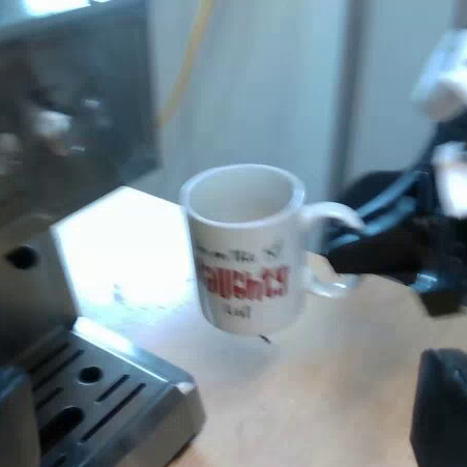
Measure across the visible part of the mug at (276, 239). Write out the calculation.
True span ≈ 11.1 cm
Opposite edges: (263, 165), (292, 321)
Span in the image = √((292 − 263)² + (321 − 165)²) = 159 px
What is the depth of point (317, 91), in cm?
127.1
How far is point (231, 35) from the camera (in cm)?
134.3
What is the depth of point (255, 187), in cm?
44.6
